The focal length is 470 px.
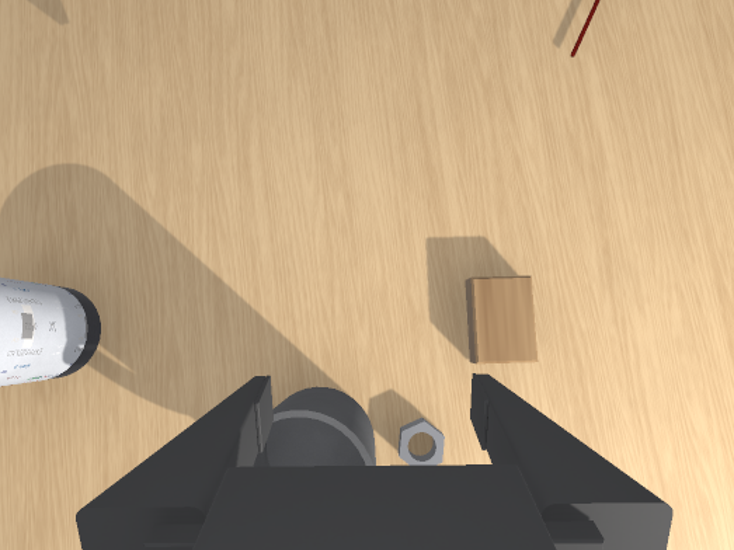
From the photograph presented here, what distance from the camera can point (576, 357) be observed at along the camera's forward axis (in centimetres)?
30.1

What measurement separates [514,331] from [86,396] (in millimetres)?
269

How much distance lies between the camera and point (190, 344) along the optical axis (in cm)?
30.2

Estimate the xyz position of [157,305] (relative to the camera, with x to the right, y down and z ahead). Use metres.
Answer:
(-0.135, 0.020, 0.305)

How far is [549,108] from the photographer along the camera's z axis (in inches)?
12.63

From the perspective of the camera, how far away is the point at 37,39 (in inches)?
12.91

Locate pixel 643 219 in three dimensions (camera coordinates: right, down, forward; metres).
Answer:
(0.183, -0.037, 0.311)

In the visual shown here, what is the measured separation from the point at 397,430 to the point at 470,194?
16.0cm

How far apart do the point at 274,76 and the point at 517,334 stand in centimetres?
23.5

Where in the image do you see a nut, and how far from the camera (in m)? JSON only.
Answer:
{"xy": [431, 455], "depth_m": 0.284}

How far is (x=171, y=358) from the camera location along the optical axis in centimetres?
30.1

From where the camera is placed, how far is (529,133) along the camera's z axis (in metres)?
0.32

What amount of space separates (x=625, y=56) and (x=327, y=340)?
0.925ft

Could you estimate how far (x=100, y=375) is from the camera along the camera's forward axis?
0.30 meters

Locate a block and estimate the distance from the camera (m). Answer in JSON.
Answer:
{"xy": [501, 320], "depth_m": 0.284}

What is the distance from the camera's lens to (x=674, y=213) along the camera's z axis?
12.27 inches
